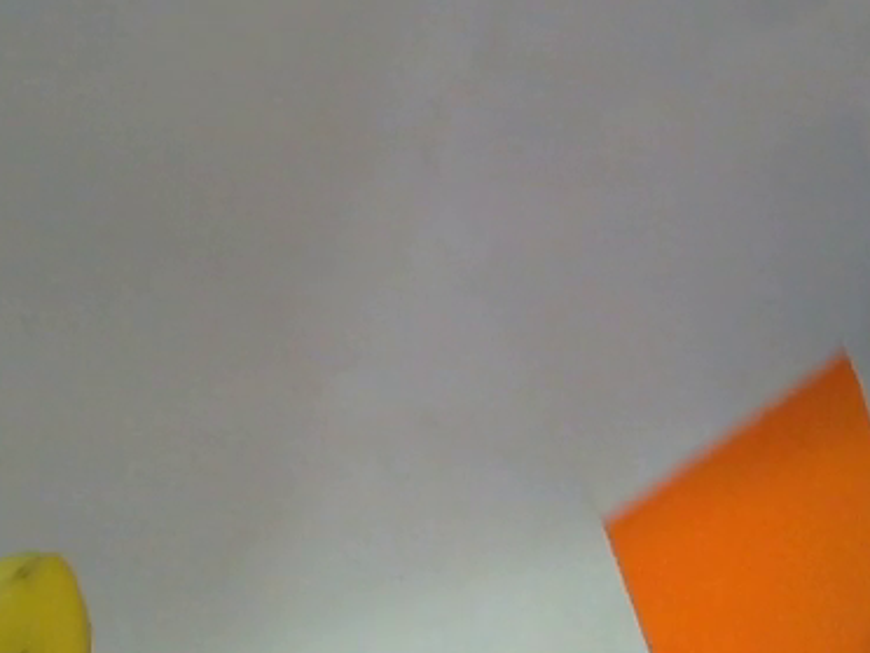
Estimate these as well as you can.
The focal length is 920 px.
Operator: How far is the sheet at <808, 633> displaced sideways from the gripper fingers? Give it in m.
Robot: Right by 0.105 m.
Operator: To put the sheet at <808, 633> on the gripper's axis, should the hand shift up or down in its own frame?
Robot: Down.
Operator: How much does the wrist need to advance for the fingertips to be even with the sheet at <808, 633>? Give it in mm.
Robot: ~185 mm.
